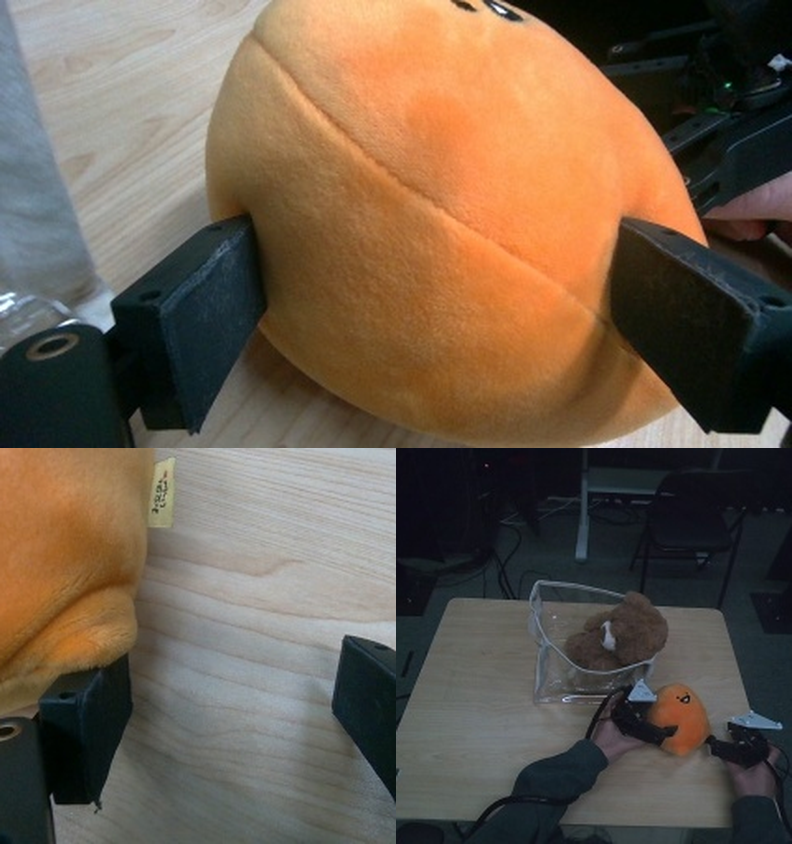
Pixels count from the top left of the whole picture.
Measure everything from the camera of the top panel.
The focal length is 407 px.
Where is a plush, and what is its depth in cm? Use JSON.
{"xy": [439, 168], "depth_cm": 7.4}
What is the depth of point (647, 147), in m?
0.093
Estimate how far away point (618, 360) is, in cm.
8.6
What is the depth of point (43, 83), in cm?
19.0
